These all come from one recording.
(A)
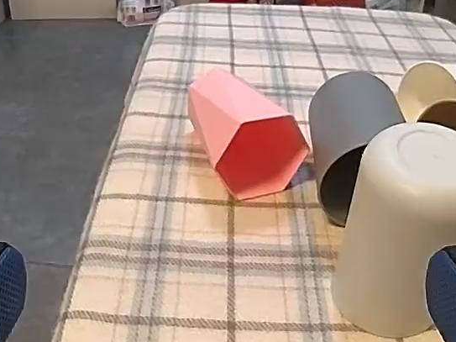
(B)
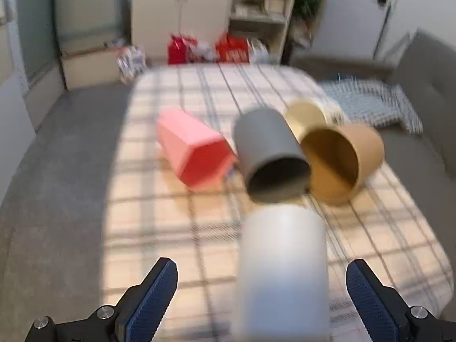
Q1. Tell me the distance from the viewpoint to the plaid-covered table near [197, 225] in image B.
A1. about 239 mm

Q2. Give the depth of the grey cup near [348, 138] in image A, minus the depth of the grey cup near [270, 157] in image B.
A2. 84 mm

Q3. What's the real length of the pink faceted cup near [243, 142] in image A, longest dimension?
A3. about 108 mm

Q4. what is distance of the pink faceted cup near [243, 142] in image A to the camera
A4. about 329 mm

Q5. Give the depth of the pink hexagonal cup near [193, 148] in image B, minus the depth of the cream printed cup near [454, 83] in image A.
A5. -145 mm

